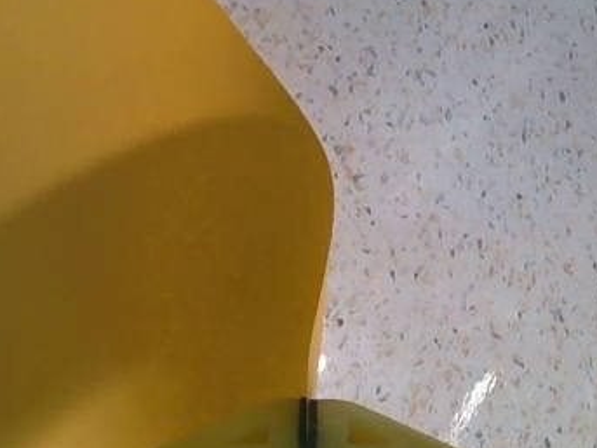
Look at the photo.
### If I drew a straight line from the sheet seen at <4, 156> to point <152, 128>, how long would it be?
The distance of the sheet seen at <4, 156> from point <152, 128> is about 0.031 metres.

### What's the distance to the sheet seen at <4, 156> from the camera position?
The camera sees the sheet seen at <4, 156> at a depth of 0.123 metres.

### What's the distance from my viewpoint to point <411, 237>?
Measured from the camera, point <411, 237> is 0.192 metres away.

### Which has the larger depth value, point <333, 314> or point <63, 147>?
Of point <333, 314> and point <63, 147>, the one farther from the camera is point <333, 314>.

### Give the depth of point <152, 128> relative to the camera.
The distance from the camera to point <152, 128> is 0.142 metres.

